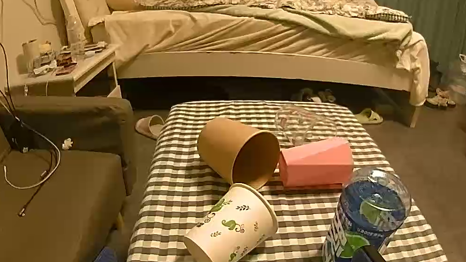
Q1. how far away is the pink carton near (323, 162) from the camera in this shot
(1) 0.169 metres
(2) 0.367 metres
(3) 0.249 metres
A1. (2)

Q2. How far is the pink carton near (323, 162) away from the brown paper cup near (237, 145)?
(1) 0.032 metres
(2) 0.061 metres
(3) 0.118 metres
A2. (3)

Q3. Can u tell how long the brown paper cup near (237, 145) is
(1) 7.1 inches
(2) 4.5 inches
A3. (2)

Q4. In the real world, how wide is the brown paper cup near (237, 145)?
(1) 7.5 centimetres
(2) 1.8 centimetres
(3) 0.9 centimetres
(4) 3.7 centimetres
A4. (1)

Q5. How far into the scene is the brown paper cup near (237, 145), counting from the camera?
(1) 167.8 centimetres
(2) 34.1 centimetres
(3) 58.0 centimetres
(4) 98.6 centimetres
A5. (2)

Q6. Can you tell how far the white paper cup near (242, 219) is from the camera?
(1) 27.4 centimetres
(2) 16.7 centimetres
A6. (1)

